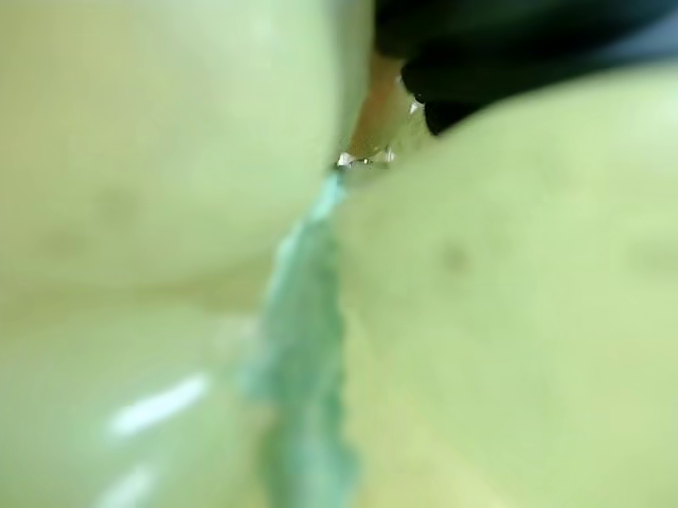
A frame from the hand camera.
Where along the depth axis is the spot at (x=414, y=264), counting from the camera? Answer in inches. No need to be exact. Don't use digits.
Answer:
Three inches.
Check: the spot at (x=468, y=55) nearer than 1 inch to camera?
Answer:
Nope.
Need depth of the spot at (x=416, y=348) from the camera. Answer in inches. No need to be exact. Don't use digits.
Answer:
Three inches.
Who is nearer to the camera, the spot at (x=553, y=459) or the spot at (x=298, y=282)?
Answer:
The spot at (x=553, y=459).
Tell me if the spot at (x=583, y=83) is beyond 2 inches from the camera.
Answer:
Yep.
